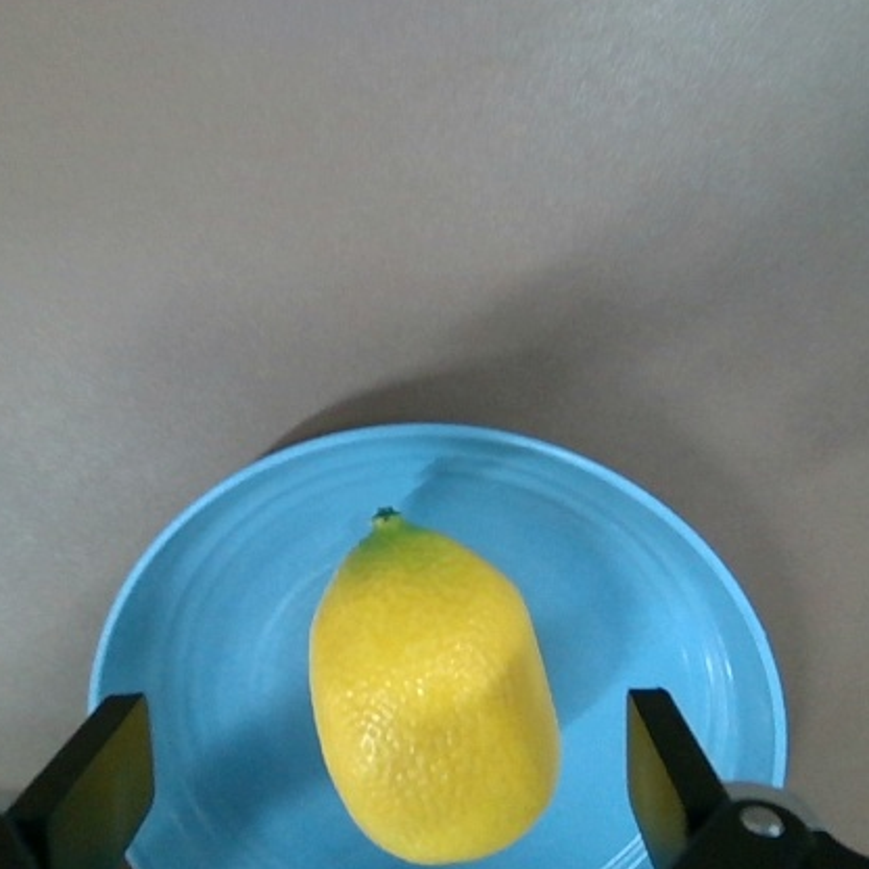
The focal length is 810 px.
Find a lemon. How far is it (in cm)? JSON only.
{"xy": [433, 688], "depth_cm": 18.1}
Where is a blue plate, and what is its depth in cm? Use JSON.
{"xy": [656, 594], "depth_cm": 23.0}
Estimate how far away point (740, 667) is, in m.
0.23
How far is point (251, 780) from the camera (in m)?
0.26
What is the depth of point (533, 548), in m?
0.23
